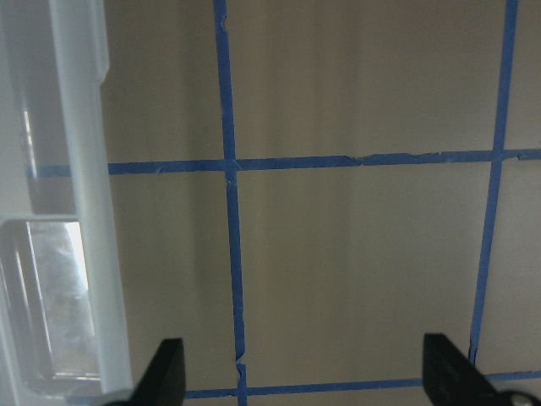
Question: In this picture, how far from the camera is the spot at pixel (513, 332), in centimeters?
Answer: Its depth is about 40.7 cm.

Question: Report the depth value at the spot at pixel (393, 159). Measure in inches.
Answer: Roughly 13.8 in.

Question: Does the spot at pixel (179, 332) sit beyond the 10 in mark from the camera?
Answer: Yes.

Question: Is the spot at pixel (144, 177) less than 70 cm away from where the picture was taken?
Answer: Yes.

